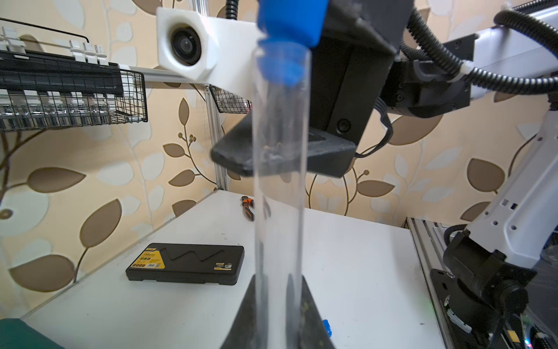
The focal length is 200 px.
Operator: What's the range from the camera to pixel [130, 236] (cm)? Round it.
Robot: 54 cm
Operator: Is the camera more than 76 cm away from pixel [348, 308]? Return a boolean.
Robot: false
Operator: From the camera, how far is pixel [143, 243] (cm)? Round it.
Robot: 53 cm
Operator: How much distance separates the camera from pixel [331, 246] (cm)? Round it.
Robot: 51 cm
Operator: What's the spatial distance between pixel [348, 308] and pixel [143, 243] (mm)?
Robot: 530 mm
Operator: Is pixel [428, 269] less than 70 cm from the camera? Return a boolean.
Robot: true
